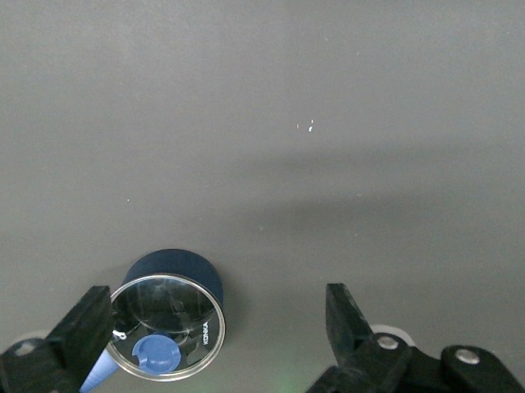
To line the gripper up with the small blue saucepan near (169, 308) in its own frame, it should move 97 mm to the left and 170 mm down.
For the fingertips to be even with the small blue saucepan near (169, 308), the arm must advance 353 mm.
